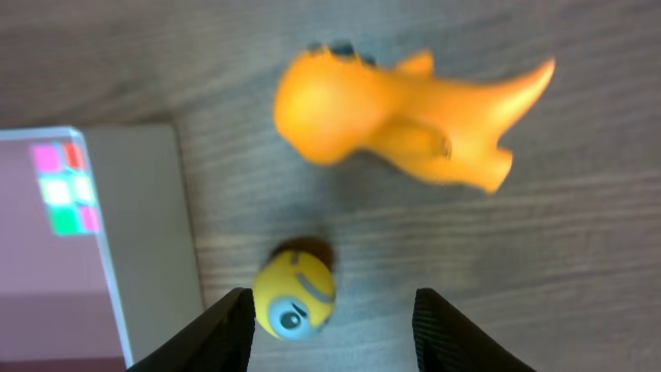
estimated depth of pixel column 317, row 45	9 inches
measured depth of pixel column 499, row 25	9 inches
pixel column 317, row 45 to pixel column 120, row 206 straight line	6 inches
